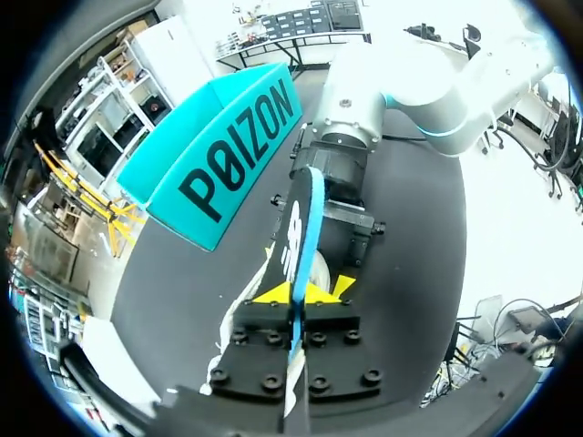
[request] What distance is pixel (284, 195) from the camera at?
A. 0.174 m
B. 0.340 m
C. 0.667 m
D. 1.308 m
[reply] B.
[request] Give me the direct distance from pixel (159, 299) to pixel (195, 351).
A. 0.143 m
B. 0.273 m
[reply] A.
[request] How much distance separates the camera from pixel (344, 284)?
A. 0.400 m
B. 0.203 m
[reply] B.
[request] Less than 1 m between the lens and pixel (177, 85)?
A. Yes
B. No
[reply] B.
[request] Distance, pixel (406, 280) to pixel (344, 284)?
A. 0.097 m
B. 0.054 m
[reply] A.
